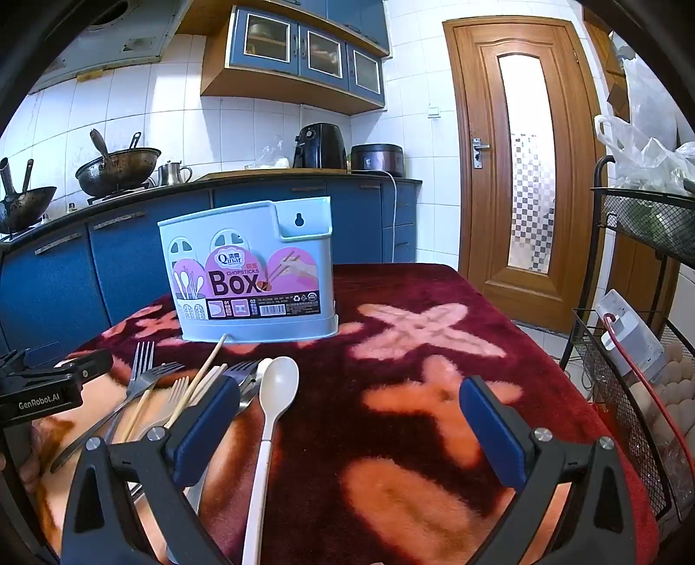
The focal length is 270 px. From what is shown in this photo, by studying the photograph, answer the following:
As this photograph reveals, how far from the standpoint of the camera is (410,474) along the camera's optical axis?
0.372 ft

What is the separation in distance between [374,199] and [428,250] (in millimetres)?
580

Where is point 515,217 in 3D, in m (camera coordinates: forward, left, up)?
(1.204, -0.916, 0.461)

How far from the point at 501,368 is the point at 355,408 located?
0.405 feet

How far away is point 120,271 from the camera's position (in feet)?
1.637

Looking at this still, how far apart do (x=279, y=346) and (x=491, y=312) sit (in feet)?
0.836

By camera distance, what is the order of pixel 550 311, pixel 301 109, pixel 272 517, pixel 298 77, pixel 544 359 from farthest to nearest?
1. pixel 301 109
2. pixel 550 311
3. pixel 298 77
4. pixel 544 359
5. pixel 272 517

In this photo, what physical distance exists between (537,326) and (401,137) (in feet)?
4.716

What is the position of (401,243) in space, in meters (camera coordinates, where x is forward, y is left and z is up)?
(1.499, -0.305, 0.336)

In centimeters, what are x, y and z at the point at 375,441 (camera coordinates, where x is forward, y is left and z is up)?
(13.7, -1.5, -8.0)

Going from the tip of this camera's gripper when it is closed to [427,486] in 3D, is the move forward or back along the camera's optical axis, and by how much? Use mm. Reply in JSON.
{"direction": "back", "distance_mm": 24}

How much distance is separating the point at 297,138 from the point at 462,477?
4.675 feet

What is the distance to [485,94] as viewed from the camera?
100.4 cm

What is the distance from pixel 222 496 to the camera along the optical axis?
0.326 ft

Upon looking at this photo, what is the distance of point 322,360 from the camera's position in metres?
0.223

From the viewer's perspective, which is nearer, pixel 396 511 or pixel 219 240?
pixel 396 511

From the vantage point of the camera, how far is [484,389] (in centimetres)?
9.3

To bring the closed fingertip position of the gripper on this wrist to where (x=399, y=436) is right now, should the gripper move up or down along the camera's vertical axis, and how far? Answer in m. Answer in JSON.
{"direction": "down", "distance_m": 0.042}

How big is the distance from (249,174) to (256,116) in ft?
2.522

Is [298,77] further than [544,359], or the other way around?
[298,77]

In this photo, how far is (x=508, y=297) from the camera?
1357 millimetres

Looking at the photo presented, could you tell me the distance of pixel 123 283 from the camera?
1.680 feet

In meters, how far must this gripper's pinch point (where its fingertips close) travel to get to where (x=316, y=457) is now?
0.053

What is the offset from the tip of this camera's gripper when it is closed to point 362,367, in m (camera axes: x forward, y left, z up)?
(0.080, -0.010, -0.016)

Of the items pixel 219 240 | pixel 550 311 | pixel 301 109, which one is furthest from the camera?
pixel 301 109

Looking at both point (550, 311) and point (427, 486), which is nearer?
point (427, 486)

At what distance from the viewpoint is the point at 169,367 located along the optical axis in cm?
20.1
